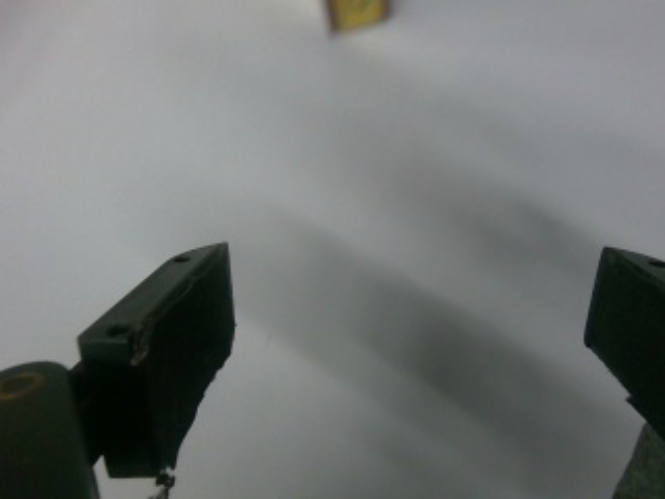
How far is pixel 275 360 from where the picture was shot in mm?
152

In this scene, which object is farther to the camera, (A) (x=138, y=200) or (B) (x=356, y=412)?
(A) (x=138, y=200)

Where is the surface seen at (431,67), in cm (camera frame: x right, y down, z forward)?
(3.7, -6.7, 16.5)

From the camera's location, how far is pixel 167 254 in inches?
6.40

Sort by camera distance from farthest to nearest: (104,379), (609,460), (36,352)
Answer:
(36,352), (609,460), (104,379)

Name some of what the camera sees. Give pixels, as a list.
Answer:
- box (358, 11)

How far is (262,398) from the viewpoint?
150 millimetres

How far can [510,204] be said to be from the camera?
0.15 meters

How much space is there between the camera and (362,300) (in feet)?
0.50

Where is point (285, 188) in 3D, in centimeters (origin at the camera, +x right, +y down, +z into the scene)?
(-1.6, -2.2, 16.3)

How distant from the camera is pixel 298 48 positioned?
172 mm

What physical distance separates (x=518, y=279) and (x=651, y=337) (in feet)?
0.24

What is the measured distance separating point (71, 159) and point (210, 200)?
0.06 m

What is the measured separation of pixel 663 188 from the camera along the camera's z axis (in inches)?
5.84

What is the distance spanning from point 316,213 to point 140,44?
97 millimetres

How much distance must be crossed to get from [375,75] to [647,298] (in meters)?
0.12

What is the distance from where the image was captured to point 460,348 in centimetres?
14.7
